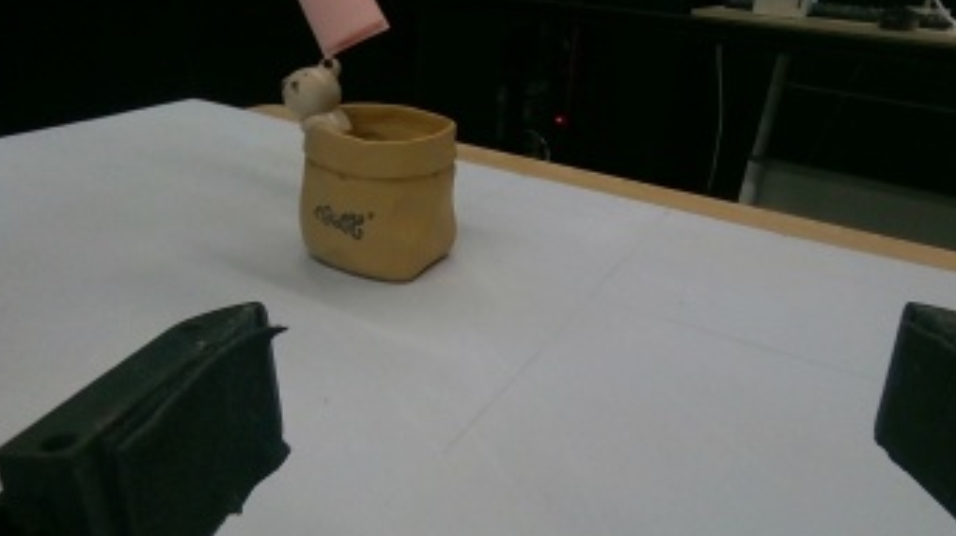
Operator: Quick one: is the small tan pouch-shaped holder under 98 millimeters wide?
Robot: yep
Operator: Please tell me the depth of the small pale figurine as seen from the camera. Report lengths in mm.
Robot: 291 millimeters
